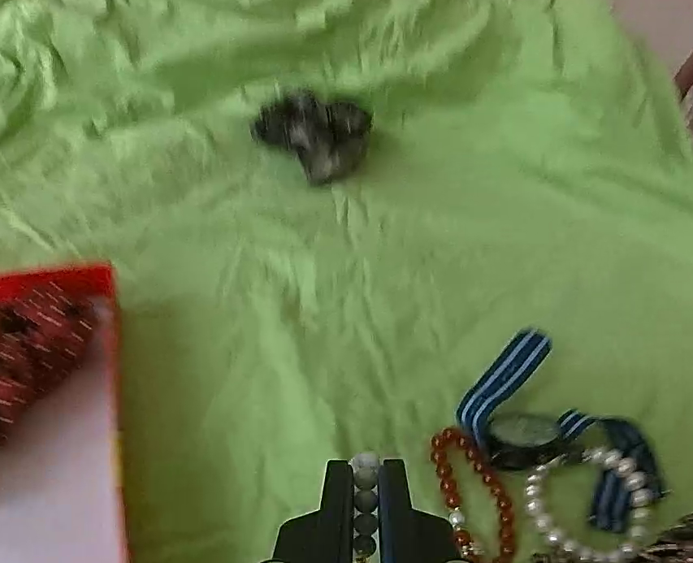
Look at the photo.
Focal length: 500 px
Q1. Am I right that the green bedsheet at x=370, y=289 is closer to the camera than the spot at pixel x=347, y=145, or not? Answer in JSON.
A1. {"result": true}

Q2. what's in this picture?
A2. A gripper holds a strand of grey and white beads above a wrinkled green sheet, with a watch, orange-red and pearly bead bracelets, a dark bunched item and a red-edged box around it.

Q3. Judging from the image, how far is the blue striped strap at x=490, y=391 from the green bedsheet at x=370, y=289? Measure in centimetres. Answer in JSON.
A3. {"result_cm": 10.1}

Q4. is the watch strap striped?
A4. Yes, it has stripes.

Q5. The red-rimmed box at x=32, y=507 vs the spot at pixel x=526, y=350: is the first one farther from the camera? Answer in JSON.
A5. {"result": false}

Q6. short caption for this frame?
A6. Gripper holding beads over green cloth

